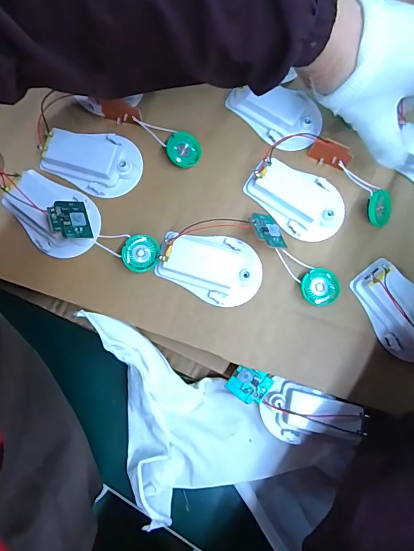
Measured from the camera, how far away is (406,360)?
290mm

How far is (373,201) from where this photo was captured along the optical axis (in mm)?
295

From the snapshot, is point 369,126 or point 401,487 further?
point 369,126

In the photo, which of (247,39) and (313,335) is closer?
(247,39)

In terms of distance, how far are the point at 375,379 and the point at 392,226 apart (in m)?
0.123

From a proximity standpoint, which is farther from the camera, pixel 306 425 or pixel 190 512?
pixel 190 512

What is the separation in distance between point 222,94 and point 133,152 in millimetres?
91

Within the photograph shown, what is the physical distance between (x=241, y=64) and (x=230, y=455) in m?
0.284

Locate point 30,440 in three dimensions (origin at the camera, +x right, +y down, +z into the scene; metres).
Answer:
(-0.105, 0.098, 0.232)

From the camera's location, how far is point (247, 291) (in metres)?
0.296

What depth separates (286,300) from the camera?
11.72 inches

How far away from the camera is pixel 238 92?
31.3cm

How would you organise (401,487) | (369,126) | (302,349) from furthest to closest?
1. (302,349)
2. (369,126)
3. (401,487)

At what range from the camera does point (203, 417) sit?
0.320 meters

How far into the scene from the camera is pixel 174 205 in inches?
12.40

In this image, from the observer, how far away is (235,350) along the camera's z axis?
0.293 metres

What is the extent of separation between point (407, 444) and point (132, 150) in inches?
10.92

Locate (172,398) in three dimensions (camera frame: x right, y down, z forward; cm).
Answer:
(-2.8, 9.9, 31.3)

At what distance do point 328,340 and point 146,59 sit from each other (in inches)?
9.02

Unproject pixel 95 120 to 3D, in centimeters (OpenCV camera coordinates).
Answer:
(-9.4, -13.1, 32.2)

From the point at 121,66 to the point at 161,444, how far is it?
0.276 m

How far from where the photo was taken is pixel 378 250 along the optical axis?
307mm

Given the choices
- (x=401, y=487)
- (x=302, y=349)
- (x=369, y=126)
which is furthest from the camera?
(x=302, y=349)
